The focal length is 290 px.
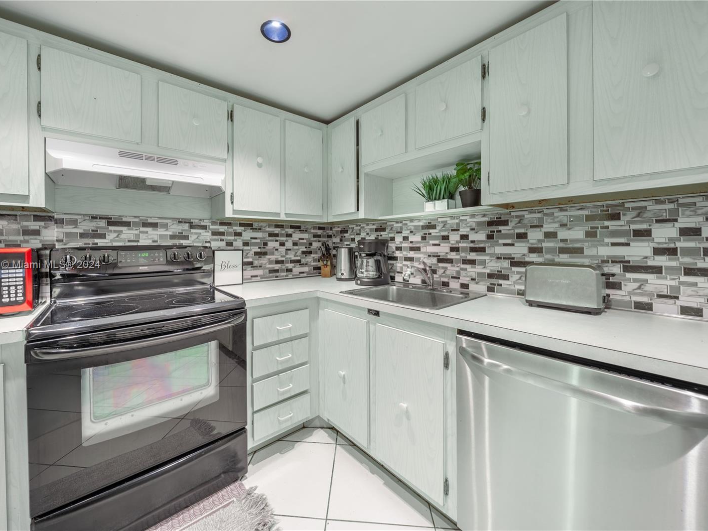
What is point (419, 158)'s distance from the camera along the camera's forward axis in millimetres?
1846

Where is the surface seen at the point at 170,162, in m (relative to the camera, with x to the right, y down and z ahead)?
(-1.09, -0.61, 1.66)

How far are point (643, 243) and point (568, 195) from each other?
425 mm

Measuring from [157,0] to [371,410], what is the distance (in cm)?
224

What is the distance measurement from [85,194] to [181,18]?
111 cm

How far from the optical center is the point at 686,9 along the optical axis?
1025mm

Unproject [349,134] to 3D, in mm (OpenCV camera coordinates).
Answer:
(-49, -1015, 2251)

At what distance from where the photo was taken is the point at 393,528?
4.36 feet

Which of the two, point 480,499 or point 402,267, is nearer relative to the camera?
point 480,499

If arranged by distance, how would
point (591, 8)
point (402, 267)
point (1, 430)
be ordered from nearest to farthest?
point (1, 430) → point (591, 8) → point (402, 267)

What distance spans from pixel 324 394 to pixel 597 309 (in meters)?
1.55

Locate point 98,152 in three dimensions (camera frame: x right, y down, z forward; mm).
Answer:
(-1344, -594, 1457)

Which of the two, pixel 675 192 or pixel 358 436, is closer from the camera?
pixel 675 192

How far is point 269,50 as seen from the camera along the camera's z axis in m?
1.59

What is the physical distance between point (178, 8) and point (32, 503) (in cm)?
213

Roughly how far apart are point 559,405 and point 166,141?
2253mm

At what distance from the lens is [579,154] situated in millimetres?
1247

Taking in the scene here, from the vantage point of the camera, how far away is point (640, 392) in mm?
848

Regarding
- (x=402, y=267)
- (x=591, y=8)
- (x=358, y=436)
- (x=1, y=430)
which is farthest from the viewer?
(x=402, y=267)

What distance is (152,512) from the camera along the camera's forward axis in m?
1.27

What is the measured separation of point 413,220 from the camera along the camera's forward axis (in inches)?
86.8

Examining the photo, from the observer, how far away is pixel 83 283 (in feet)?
5.15
